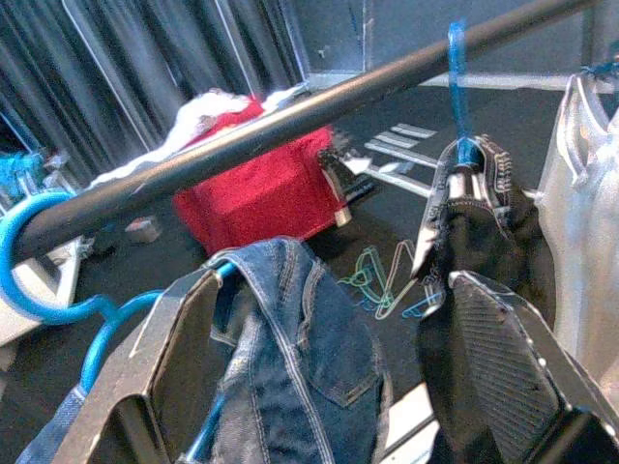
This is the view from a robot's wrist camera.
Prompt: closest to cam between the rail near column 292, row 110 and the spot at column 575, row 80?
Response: The rail near column 292, row 110

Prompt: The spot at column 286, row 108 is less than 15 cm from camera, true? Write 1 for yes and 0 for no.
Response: 0

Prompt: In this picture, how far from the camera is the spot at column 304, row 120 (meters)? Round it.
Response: Roughly 0.20 m

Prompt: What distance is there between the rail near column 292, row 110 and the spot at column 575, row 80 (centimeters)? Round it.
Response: Roughly 37 cm

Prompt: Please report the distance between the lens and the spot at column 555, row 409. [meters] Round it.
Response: Roughly 0.07 m

